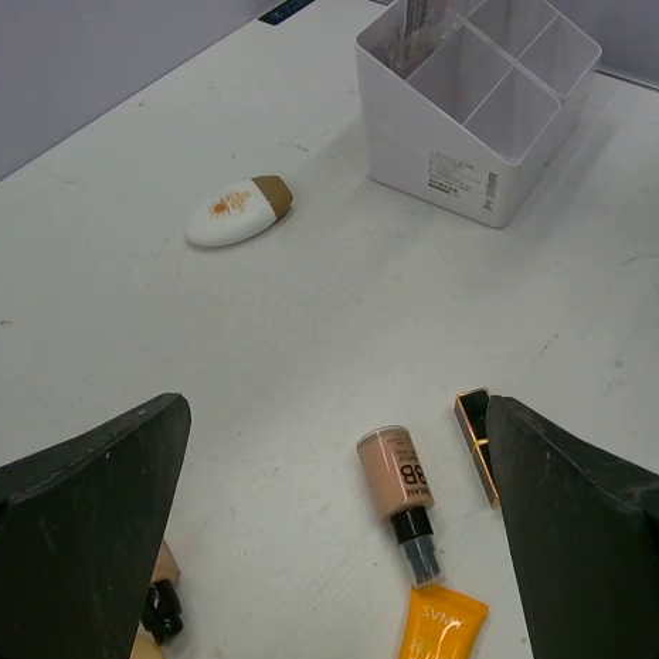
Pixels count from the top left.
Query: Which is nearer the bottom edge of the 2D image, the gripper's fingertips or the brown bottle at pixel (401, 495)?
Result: The brown bottle at pixel (401, 495) is nearer the bottom of the 2D image than the gripper's fingertips.
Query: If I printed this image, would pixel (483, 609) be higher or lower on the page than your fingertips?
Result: Pixel (483, 609) is lower in the image.
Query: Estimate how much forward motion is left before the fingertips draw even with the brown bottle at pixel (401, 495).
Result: Approx. 5.9 centimetres.
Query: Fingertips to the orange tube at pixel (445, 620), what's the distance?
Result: The fingertips are 21.9 centimetres from the orange tube at pixel (445, 620).
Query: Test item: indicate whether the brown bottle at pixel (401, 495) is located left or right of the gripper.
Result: It's right for the brown bottle at pixel (401, 495).
